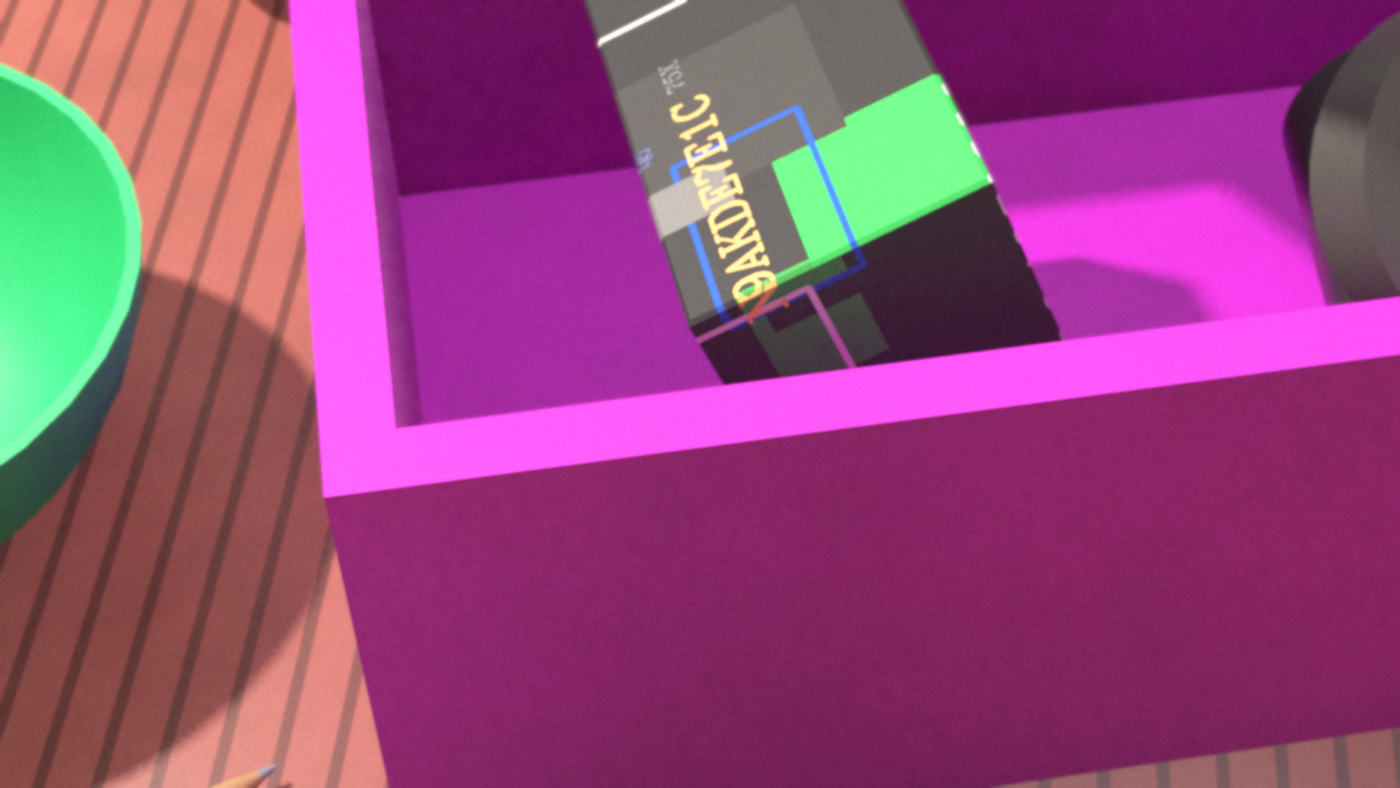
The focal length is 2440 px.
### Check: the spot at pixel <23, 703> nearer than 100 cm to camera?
Yes

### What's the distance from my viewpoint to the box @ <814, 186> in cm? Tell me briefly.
Close to 44.3 cm.

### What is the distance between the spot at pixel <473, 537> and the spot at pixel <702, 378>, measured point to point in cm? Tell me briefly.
Straight line: 16.3 cm.

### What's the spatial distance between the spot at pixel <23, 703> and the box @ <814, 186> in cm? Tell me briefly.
20.4 cm

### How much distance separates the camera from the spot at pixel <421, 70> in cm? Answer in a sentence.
I'd say 57.4 cm.

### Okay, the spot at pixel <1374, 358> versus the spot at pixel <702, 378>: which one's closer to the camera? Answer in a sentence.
The spot at pixel <1374, 358> is nearer the lens.

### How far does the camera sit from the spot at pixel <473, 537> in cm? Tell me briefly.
Around 40.7 cm.

